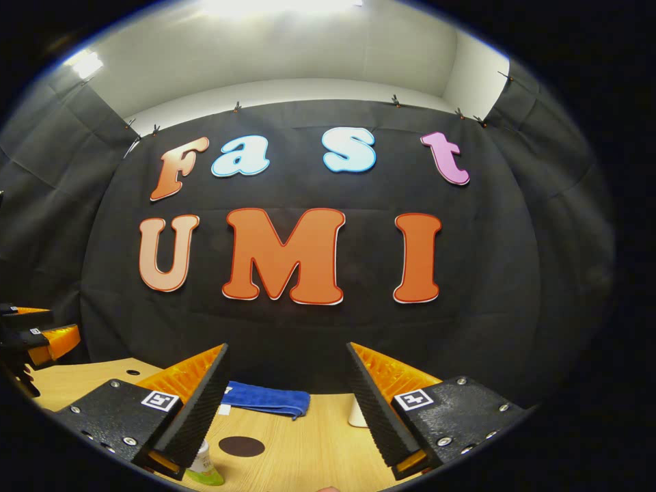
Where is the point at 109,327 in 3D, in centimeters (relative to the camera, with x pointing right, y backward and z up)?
(-81.9, -46.1, -36.6)

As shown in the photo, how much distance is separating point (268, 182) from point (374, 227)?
34.0 cm

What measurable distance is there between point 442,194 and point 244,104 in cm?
102.5

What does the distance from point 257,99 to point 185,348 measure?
51.29 inches

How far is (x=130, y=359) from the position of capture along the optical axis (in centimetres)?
46.4

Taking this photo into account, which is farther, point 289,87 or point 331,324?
point 289,87

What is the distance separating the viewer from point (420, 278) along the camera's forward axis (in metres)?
0.540

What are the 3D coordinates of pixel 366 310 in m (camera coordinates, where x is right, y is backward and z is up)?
(0.103, -0.527, -0.182)

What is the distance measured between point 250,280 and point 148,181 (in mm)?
673

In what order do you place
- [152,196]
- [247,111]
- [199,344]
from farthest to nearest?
1. [247,111]
2. [152,196]
3. [199,344]

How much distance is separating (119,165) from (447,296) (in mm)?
1585

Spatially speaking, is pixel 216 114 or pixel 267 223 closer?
pixel 267 223

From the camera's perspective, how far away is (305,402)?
44.6 centimetres

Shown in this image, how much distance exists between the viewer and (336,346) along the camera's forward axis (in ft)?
1.692

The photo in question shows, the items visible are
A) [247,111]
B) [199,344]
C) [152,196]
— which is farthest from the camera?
[247,111]

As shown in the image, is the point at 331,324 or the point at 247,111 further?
the point at 247,111

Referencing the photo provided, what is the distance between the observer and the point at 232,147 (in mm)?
671

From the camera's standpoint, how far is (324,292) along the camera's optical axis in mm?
531

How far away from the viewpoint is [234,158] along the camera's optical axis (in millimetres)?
653

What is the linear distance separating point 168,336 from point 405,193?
90.0 centimetres

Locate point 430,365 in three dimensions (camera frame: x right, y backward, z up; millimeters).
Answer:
(317, -496, -380)

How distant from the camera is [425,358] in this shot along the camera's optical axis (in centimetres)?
50.1

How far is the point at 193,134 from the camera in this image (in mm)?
715
